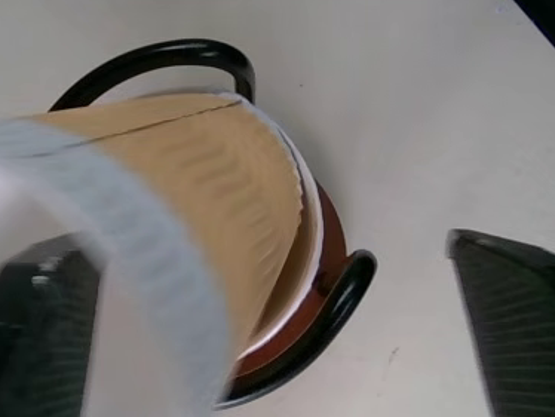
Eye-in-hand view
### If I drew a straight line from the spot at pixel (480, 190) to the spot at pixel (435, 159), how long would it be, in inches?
1 in.

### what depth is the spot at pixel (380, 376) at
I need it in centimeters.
24 cm.

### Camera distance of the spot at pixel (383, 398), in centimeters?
24 cm.

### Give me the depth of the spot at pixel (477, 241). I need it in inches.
4 in.

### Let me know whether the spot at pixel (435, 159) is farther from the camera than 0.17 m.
Yes.

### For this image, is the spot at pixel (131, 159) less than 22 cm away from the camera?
Yes.

